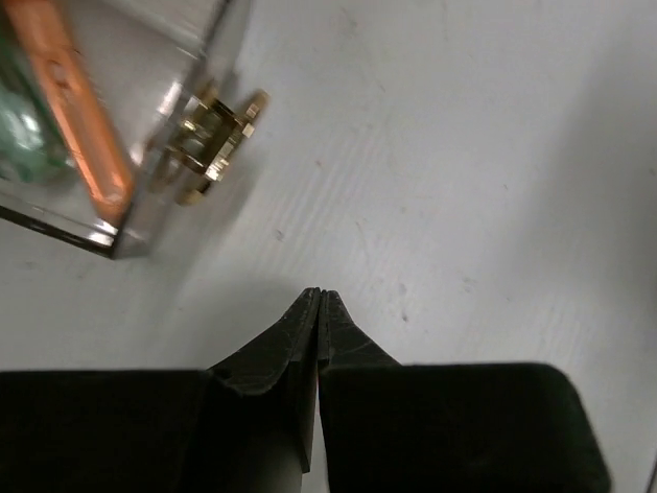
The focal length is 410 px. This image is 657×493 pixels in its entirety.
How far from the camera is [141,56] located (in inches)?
5.62

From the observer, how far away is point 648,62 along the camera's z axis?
0.221 m

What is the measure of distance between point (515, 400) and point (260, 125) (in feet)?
0.467

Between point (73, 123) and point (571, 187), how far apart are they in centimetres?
21.2

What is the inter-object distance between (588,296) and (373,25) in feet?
0.550

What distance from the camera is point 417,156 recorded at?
0.576 feet

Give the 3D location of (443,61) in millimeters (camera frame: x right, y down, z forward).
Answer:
(51, -82, 180)

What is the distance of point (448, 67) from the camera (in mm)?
181

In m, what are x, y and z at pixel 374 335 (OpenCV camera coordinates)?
(0.019, 0.037, 0.168)

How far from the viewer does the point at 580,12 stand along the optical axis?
20.6 cm

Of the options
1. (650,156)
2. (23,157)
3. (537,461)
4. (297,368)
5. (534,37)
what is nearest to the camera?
(537,461)

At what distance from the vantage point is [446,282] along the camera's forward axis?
17.9 centimetres

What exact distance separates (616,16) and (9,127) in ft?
0.917

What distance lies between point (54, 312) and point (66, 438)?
4.90 inches

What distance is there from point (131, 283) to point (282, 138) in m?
0.076

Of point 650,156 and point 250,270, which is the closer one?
point 250,270

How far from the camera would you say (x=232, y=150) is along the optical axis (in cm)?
11.2

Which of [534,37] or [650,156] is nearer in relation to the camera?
[534,37]

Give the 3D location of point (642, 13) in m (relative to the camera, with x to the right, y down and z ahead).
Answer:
(0.170, -0.126, 0.220)

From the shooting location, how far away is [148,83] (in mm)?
143

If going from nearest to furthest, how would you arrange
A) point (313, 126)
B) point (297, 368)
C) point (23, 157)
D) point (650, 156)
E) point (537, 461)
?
point (537, 461) < point (297, 368) < point (23, 157) < point (313, 126) < point (650, 156)

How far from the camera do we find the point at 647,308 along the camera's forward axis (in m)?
0.218
